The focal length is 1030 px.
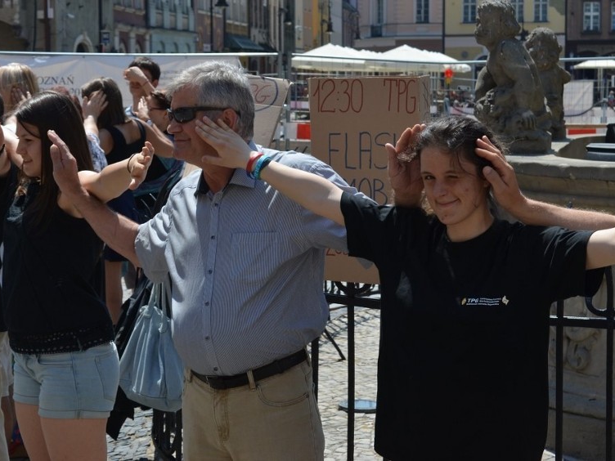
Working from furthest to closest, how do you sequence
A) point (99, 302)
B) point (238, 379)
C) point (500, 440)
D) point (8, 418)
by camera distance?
point (8, 418) > point (99, 302) > point (238, 379) > point (500, 440)

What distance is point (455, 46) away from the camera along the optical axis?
224ft

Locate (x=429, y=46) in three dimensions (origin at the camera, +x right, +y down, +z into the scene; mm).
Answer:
(8425, -12652, 70867)

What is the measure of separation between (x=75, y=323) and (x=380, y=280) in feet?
4.15

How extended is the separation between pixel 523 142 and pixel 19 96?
308 cm

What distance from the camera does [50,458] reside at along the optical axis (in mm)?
3480

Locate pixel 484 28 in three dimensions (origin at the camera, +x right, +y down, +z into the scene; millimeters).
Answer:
(1203, -1376, 6986)

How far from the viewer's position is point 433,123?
247 cm

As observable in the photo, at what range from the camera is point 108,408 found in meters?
3.45

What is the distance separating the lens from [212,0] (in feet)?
168

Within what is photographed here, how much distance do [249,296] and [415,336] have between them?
561mm

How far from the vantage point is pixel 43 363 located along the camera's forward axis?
3396mm

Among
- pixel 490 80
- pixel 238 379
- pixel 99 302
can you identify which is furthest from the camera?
pixel 490 80

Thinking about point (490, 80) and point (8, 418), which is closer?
point (8, 418)

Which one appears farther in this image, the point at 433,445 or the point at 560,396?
the point at 560,396

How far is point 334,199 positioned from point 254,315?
40 centimetres

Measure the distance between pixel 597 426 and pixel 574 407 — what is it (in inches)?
5.5

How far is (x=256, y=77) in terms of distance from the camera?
17.7 ft

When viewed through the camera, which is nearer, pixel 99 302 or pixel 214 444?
pixel 214 444

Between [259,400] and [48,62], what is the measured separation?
8184 mm

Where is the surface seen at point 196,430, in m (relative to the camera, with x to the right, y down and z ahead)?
(-0.32, 0.57, 2.95)

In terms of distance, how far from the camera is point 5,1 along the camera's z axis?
1226 inches

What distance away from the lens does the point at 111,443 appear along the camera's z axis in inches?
205
